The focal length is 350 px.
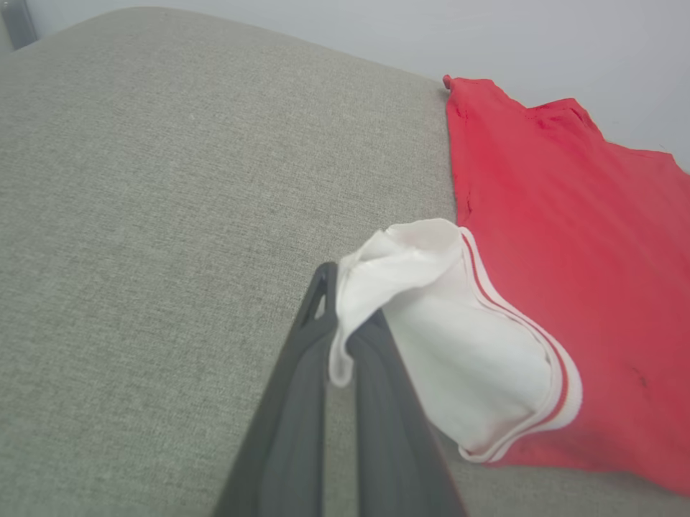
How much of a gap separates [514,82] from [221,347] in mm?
636

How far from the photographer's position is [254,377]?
16.5cm

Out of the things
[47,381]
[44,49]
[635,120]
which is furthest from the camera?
[635,120]

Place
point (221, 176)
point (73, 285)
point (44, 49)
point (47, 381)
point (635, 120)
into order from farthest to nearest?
1. point (635, 120)
2. point (44, 49)
3. point (221, 176)
4. point (73, 285)
5. point (47, 381)

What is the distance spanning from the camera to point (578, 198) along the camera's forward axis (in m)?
0.297

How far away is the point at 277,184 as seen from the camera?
0.761 feet

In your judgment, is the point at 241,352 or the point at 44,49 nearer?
the point at 241,352

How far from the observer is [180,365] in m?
0.162

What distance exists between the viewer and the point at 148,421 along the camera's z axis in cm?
15.0

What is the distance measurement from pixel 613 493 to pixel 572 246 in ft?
0.520

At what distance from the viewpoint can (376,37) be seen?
0.562 metres

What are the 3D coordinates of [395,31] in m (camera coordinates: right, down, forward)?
(0.082, -0.369, 0.551)

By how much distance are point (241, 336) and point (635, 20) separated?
69.9 centimetres

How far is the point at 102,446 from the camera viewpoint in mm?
142

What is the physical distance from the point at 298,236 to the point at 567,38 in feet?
1.924

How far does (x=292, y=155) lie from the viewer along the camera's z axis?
0.828 ft

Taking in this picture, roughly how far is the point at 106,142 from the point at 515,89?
0.613 m

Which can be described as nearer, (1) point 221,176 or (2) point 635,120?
(1) point 221,176

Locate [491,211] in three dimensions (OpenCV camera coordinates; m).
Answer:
(0.110, -0.036, 0.261)

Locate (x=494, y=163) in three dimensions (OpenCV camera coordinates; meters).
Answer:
(0.131, -0.084, 0.302)

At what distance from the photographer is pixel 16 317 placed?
6.17 inches

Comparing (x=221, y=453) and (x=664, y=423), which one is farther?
(x=664, y=423)

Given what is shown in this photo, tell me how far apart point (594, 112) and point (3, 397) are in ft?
2.617
